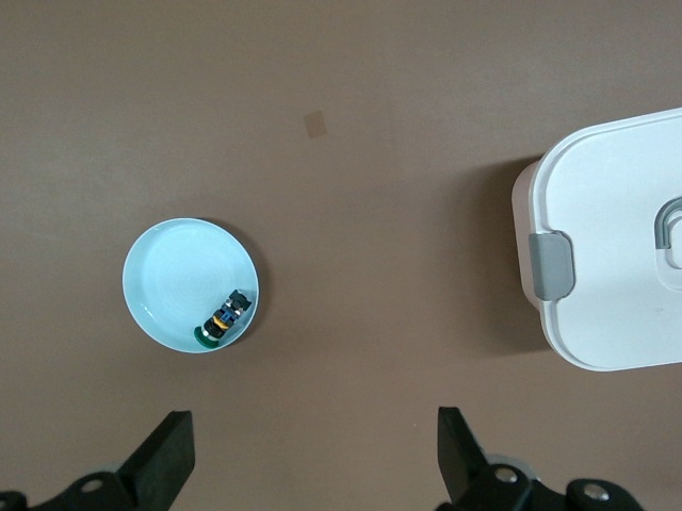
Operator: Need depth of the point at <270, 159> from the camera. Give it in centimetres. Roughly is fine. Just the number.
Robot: 54
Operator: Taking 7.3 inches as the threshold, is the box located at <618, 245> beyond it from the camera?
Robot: Yes
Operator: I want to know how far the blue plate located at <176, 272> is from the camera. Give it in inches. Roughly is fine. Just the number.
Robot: 22
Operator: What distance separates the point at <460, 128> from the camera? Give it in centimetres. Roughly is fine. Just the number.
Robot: 52
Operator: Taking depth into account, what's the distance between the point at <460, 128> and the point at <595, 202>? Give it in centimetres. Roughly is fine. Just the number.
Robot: 20
